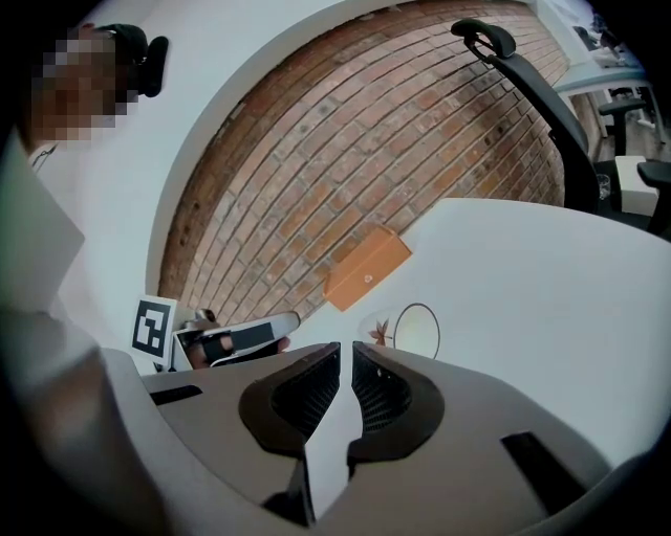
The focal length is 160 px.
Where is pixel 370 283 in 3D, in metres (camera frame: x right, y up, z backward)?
(0.076, -0.042, -0.395)

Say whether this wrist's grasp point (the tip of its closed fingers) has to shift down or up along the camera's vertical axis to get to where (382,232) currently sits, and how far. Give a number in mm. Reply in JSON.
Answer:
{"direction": "up", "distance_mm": 148}

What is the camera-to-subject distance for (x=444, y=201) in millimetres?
417

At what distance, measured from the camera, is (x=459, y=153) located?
14.86 inches

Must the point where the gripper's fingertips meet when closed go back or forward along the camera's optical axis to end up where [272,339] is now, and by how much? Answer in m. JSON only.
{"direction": "forward", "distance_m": 0.035}

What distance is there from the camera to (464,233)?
0.866 ft

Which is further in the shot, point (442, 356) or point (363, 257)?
point (363, 257)

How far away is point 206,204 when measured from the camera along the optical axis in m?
0.462

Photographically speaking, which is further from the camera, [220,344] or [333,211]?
[333,211]

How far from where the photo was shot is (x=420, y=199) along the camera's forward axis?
44.5 cm

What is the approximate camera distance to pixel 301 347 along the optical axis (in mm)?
485

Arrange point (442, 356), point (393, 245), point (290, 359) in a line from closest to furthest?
point (290, 359) < point (442, 356) < point (393, 245)

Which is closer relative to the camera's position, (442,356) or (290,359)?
(290,359)

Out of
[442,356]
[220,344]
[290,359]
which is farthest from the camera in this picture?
[442,356]

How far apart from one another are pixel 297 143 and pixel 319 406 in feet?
1.860

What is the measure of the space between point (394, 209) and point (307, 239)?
292 millimetres

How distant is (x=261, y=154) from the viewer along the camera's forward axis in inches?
15.96

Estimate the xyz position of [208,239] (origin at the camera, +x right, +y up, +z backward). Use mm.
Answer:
(-521, 109, -511)

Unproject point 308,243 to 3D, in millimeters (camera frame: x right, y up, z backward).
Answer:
(-104, 77, -510)

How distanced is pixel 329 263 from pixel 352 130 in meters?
0.426

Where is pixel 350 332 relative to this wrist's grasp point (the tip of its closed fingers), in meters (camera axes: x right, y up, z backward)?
(0.030, -0.097, -0.238)

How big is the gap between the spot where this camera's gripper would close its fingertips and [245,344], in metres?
0.088

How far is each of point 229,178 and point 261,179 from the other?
0.129m

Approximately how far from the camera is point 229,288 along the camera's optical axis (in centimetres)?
59.0

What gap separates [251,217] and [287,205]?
0.457 ft

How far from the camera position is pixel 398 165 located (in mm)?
412

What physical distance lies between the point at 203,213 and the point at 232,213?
14.0 cm
